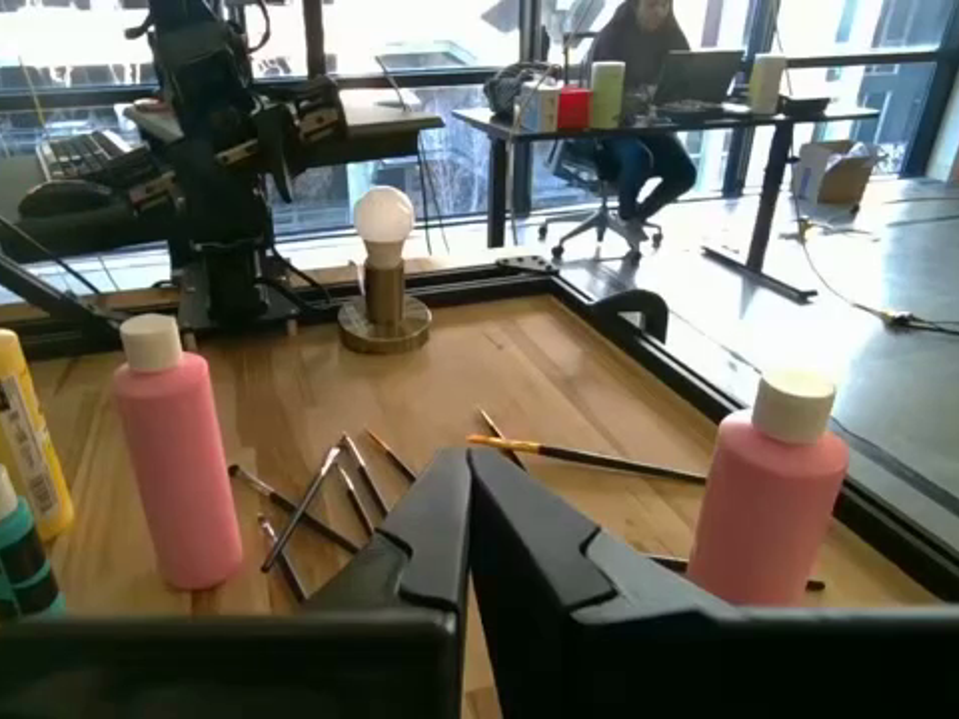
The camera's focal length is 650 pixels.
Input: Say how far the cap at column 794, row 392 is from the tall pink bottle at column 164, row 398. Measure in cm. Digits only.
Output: 28.0
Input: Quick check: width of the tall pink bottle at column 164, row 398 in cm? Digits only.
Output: 4.4
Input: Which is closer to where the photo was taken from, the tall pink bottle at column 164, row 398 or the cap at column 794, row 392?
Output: cap
